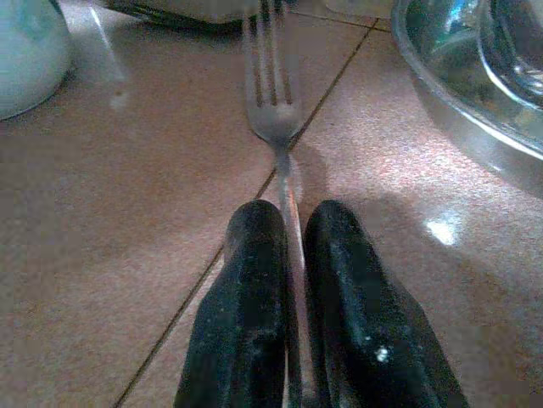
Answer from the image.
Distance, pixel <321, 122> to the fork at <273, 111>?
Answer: 20 mm
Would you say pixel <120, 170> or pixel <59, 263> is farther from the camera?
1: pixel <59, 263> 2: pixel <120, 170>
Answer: 2
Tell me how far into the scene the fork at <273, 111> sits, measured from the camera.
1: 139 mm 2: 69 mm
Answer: 1
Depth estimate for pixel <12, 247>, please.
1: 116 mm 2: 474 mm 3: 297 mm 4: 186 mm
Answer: 1
